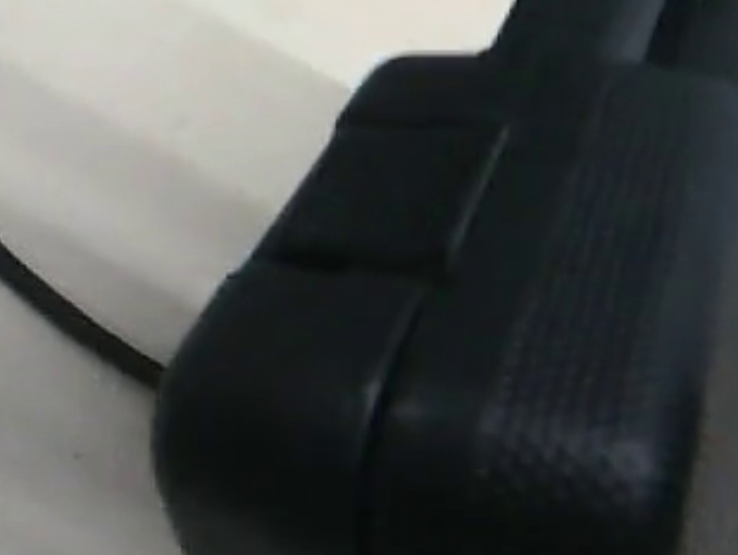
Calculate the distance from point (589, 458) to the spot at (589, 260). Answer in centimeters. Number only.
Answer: 2.5
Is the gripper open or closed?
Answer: I can't tell, because no gripper fingers can be clearly made out in this view.
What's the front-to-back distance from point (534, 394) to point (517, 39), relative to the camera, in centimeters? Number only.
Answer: 4.8
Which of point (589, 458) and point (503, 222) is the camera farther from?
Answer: point (503, 222)
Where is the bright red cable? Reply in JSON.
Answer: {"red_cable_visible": false, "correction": "the cable is black", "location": "left side, running to the large dark object"}
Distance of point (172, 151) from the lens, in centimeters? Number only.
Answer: 40.0
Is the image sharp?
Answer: No, the image is soft and blurry, with little fine detail.
